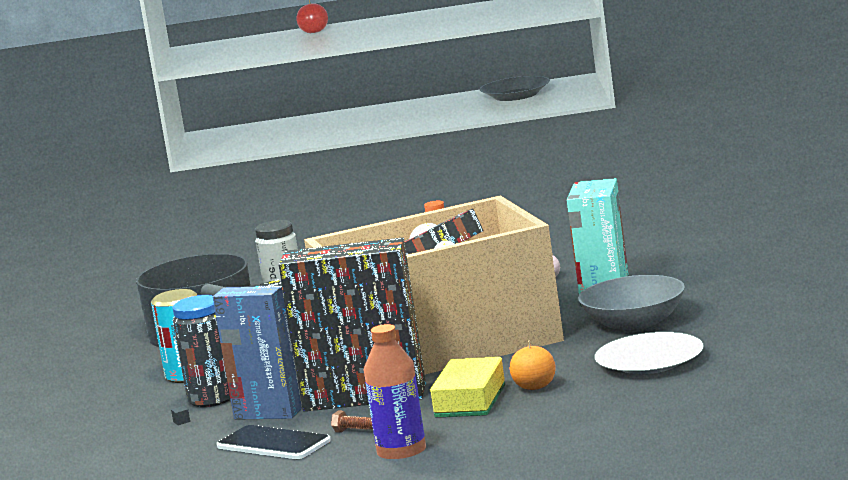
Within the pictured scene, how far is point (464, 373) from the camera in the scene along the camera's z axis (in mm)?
3051

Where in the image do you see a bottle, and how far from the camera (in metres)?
(393, 397), 2.879 metres

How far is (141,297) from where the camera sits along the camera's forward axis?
11.429ft

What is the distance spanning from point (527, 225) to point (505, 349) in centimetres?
17.8

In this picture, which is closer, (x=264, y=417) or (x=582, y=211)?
(x=264, y=417)

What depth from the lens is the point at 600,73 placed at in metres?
4.714

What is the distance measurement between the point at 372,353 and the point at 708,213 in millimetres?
1027

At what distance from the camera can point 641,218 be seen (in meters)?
3.777

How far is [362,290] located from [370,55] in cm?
238.8

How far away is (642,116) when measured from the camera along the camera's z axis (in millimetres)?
4445

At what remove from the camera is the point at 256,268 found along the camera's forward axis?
150.28 inches

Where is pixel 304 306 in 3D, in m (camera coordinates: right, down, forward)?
(-0.159, 0.088, 3.074)

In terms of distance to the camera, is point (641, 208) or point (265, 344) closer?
point (265, 344)

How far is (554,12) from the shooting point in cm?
457.0

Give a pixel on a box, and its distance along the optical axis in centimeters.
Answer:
(257,352), 308.3 centimeters

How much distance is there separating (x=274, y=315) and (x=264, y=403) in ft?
0.424

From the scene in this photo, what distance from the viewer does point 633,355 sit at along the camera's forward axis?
123.38 inches

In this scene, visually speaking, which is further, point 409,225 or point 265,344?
point 409,225

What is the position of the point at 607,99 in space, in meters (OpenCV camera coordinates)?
(0.364, -0.279, 4.592)
